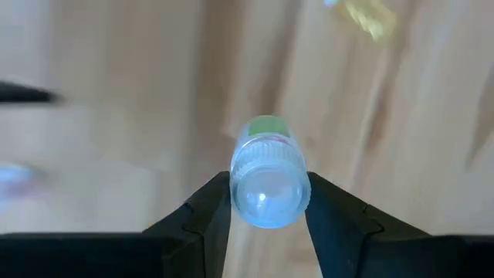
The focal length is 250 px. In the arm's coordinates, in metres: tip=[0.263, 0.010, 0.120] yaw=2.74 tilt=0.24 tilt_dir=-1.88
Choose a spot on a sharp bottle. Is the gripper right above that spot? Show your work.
Sharp bottle: at (268, 175)
Spot straight below the gripper: (271, 184)
Error right in the picture ~ -0.002 m
Error up in the picture ~ 0.010 m
Picture right, in the arm's axes = (cos(yaw), sin(yaw)) = (cos(2.74), sin(2.74)) = (-0.920, 0.391)
Picture up, in the arm's axes = (-sin(yaw), cos(yaw)) = (-0.391, -0.920)
Move = error right * picture right + error up * picture up = -0.002 * (-0.920, 0.391) + 0.010 * (-0.391, -0.920) = (-0.002, -0.010) m
Target = tip + move = (0.263, 0.010) + (-0.002, -0.010) = (0.261, 0.000) m
Length of the move = sqrt((-0.002)**2 + (-0.010)**2) = 0.010 m
Lined up (within 0.02 m)? 0.010 < 0.02, so yes
